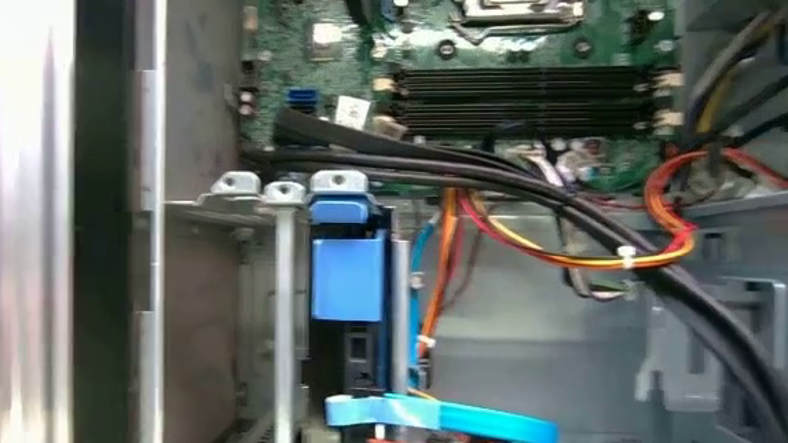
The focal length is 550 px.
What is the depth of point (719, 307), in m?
0.204
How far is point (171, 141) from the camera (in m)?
0.231
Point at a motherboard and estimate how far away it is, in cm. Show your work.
Location: (444, 35)
Edges: (244, 59), (677, 59)
Size in the image = 677 - 244 = 433 px
True size ≈ 24.4 cm
Distance = focal length * true size / size in the image = 550 * 24.4 / 433 = 31.0 cm
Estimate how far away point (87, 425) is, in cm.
16.7
